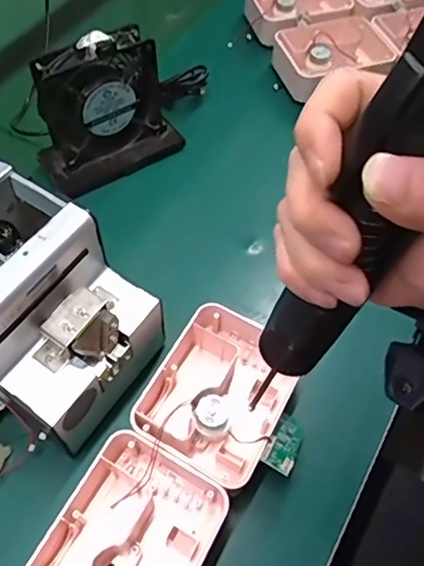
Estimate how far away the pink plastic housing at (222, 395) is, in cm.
42.7
